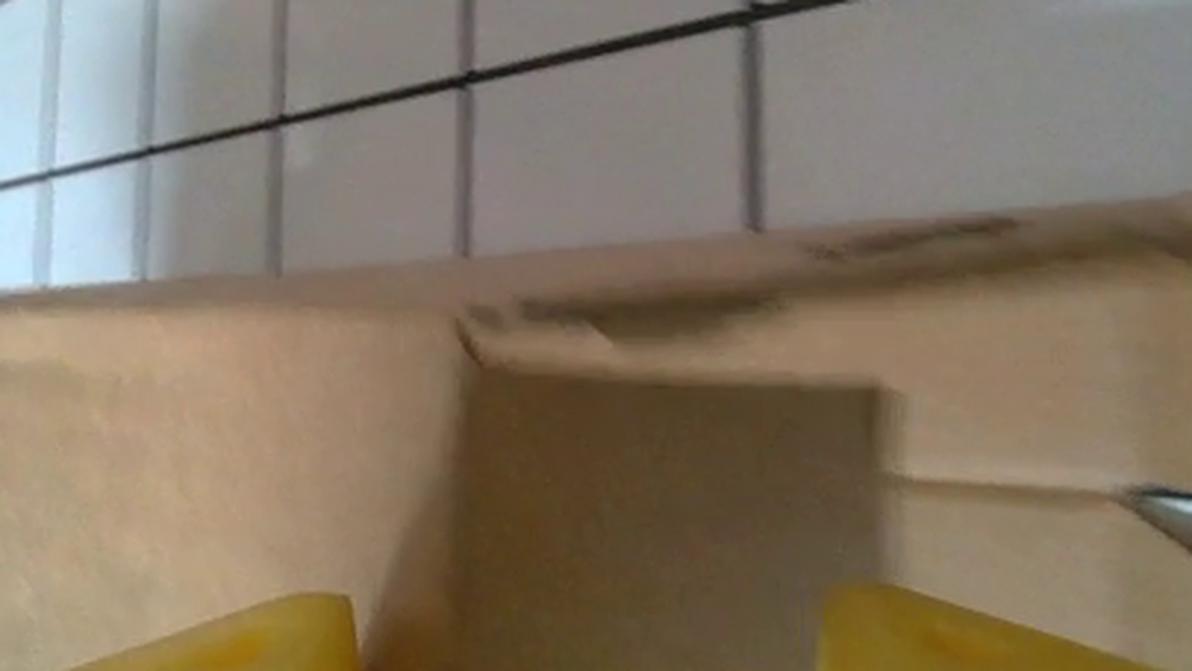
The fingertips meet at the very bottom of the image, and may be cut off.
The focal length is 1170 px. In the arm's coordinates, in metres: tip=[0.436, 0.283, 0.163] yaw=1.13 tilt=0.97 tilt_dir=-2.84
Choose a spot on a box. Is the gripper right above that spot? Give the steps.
Box: at (581, 475)
Going straight down, the gripper lands at: (590, 653)
Error right in the picture ≈ 0.002 m
Error up in the picture ≈ 0.014 m
Picture right, in the arm's axes = (cos(yaw), sin(yaw)) = (cos(1.13), sin(1.13)) = (0.427, 0.904)
Picture up, in the arm's axes = (-sin(yaw), cos(yaw)) = (-0.904, 0.427)
Move = error right * picture right + error up * picture up = 0.002 * (0.427, 0.904) + 0.014 * (-0.904, 0.427) = (-0.012, 0.008) m
Target = tip + move = (0.436, 0.283) + (-0.012, 0.008) = (0.424, 0.291) m
Distance to move = sqrt((-0.012)^2 + 0.008^2) = 0.014 m
Lined up (within 0.02 m)? 0.014 < 0.02, so yes
